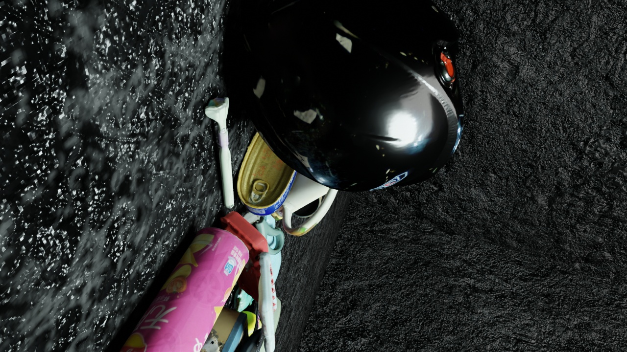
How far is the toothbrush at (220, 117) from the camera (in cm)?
53.2
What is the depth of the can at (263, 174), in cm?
64.5
